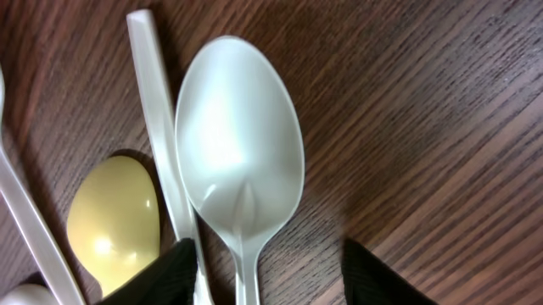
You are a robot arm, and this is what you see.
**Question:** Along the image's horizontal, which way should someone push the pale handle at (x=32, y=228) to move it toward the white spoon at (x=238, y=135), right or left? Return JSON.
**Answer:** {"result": "right"}

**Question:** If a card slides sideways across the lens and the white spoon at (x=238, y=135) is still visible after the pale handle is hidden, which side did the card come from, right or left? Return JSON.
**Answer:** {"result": "left"}

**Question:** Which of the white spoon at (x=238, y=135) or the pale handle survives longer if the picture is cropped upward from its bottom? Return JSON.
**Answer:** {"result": "the white spoon"}

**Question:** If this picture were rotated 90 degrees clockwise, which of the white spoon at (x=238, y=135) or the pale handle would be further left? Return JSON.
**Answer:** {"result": "the pale handle"}

